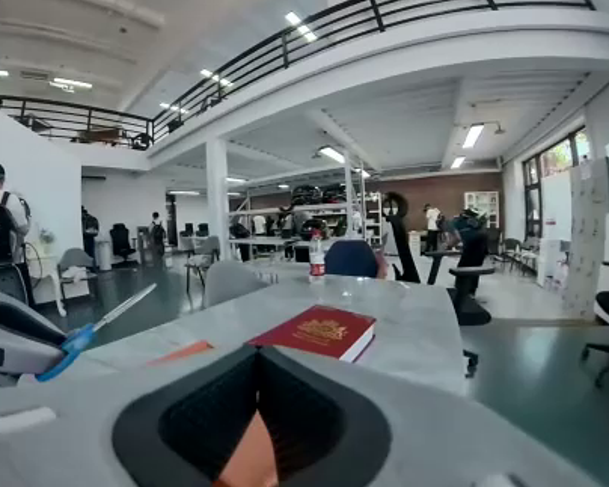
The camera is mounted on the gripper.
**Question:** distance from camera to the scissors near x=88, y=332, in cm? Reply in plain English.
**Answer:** Estimated at 15 cm.

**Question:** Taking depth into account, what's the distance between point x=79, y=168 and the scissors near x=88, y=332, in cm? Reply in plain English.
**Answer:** Straight line: 377 cm.

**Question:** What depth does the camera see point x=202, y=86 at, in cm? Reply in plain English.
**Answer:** I'd say 373 cm.

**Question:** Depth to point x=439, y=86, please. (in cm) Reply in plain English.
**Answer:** Roughly 242 cm from the viewpoint.

